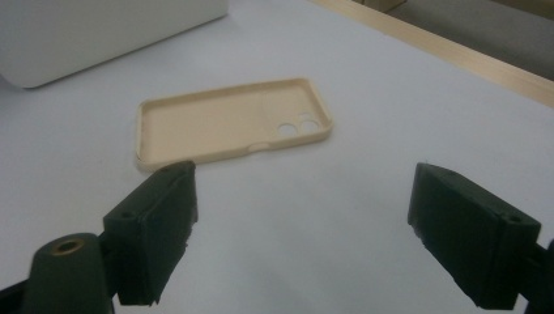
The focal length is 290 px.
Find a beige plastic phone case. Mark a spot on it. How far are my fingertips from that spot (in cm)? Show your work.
Where the fingertips would meet: at (299, 173), depth ≈ 11.2 cm
Beige plastic phone case: at (204, 127), depth ≈ 25.7 cm
Forward = object depth - fingertip depth = 25.7 - 11.2 = 14.5 cm
Right of the fingertips ≈ -7.4 cm
Down from the fingertips ≈ -3.3 cm
Straight-line distance = sqrt(forward^2 + right^2 + down^2) = sqrt(14.5^2 + (-7.4)^2 + (-3.3)^2) = 16.6 cm
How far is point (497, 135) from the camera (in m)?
0.26
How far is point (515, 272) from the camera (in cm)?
6.6
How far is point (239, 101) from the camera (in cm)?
28.0
